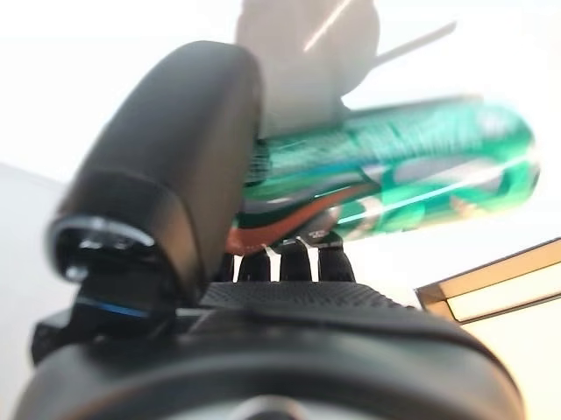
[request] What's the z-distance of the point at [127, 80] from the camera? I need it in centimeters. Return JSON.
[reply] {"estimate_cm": 12.8}
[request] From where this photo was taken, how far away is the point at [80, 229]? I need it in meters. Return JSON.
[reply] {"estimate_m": 0.044}
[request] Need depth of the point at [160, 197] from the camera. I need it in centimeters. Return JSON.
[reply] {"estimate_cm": 4.5}
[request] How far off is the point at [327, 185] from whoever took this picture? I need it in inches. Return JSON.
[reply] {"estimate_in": 4.0}
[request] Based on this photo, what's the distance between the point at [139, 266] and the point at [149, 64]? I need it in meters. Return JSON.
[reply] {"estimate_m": 0.113}
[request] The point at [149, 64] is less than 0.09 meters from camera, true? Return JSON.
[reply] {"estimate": false}
